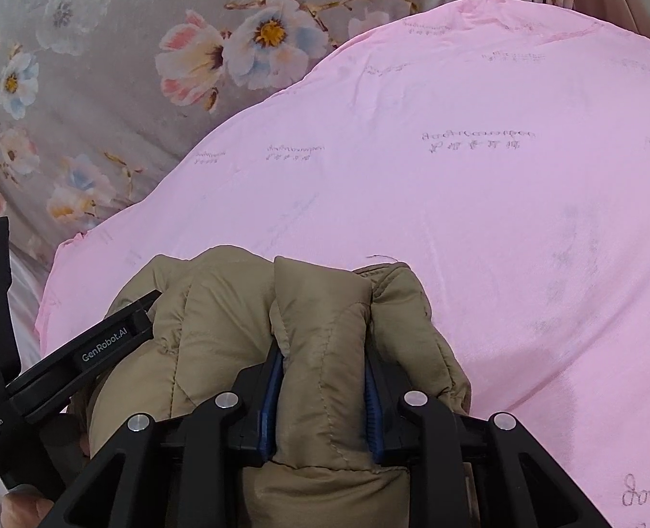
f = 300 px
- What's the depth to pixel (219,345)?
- 11.4 cm.
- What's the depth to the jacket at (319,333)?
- 9.7 cm.
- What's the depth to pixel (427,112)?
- 27.0 cm.
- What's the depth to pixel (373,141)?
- 28.3 cm.
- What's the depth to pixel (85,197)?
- 61.7 cm.
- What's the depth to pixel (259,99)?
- 59.4 cm.
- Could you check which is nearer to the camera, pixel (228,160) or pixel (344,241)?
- Pixel (344,241).
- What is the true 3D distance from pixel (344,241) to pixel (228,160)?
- 34.2 cm.
